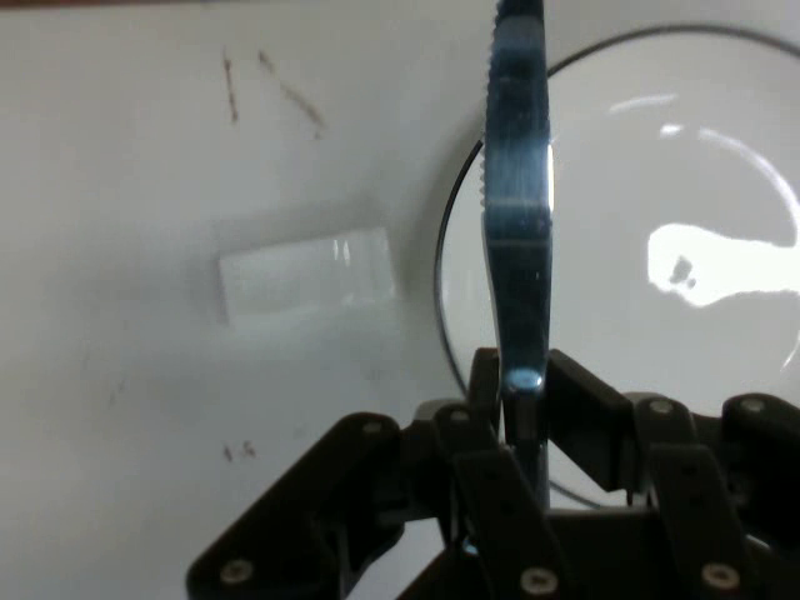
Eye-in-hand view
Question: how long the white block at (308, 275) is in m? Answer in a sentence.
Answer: That's around 0.070m.

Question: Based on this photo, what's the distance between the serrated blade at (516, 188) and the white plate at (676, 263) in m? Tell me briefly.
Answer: Approximately 0.191m.

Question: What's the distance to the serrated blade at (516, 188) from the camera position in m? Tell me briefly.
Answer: About 0.140m.

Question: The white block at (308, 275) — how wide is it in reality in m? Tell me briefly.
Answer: Somewhere near 0.028m.

